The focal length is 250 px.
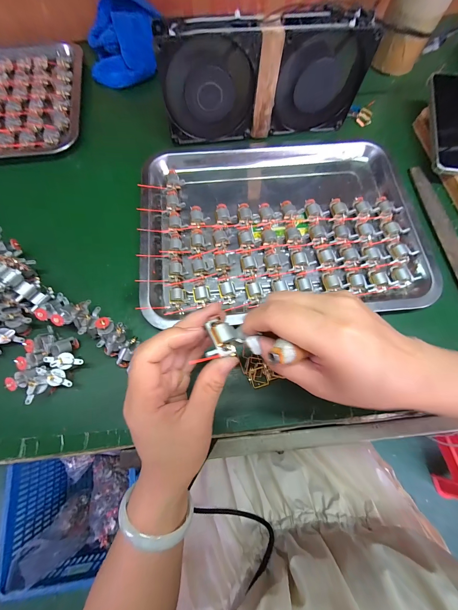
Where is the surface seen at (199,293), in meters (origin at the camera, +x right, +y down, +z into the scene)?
(-0.034, -0.014, 0.289)

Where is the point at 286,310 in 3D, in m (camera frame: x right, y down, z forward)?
(0.034, 0.003, 0.146)

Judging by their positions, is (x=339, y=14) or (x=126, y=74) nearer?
(x=339, y=14)

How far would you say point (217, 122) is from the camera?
14.20 inches

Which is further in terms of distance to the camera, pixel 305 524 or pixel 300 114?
pixel 300 114

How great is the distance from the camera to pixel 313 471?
0.38 meters

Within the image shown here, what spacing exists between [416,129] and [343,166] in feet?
0.47

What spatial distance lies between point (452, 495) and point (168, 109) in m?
1.36

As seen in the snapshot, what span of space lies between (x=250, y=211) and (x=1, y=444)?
1.212ft

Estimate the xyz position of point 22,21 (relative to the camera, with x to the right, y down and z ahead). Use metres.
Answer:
(-0.356, -0.489, 0.430)

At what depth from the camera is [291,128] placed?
38.8 cm

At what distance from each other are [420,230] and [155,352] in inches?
13.71

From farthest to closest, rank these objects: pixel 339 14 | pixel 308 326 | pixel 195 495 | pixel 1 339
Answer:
pixel 195 495 → pixel 339 14 → pixel 1 339 → pixel 308 326

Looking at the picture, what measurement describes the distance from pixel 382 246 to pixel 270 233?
0.15m

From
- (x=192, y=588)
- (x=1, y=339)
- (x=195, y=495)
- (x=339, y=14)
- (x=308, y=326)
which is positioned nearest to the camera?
(x=308, y=326)

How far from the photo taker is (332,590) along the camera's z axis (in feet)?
0.59

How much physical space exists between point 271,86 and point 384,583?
19.51 inches

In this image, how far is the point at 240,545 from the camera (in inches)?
12.74

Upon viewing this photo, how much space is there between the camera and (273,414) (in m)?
0.26

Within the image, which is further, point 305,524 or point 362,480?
point 362,480

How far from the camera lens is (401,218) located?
0.33m

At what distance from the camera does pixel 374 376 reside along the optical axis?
137mm

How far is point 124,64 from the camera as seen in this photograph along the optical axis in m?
0.42
